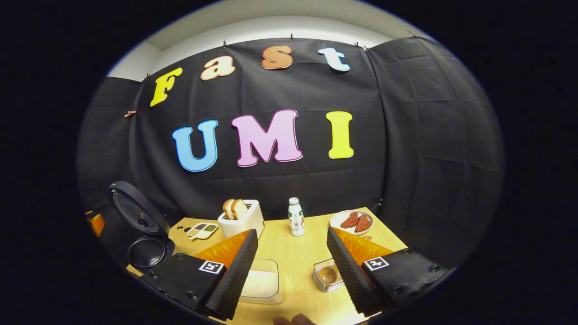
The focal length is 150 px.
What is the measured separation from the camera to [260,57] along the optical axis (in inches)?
26.54

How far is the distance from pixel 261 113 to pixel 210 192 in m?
0.586

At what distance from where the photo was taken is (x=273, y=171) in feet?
2.558

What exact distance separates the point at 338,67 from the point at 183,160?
47.99 inches

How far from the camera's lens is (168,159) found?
0.678m

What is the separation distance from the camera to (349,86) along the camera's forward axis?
2.509 feet

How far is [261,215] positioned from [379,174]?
0.805 meters

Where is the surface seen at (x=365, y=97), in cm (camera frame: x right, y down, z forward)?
(50.7, -52.1, 78.5)

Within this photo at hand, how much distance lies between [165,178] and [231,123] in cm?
61.0

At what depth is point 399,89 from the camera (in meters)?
0.651

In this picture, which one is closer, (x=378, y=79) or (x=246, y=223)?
(x=246, y=223)

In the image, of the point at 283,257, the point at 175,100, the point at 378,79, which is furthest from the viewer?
the point at 378,79

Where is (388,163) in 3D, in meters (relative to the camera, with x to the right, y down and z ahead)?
(0.671, -0.018, 0.832)

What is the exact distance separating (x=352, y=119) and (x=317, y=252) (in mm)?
817

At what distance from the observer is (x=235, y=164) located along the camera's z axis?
751mm

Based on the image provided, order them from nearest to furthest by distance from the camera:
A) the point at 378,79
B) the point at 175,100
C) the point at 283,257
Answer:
the point at 283,257 → the point at 175,100 → the point at 378,79

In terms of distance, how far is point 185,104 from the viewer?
0.652 m

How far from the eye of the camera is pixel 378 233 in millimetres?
459

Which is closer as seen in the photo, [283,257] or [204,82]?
[283,257]

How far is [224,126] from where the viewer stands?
2.342ft

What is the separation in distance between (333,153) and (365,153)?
0.725ft

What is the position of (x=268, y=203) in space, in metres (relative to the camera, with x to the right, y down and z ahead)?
(-0.121, 0.246, 0.802)
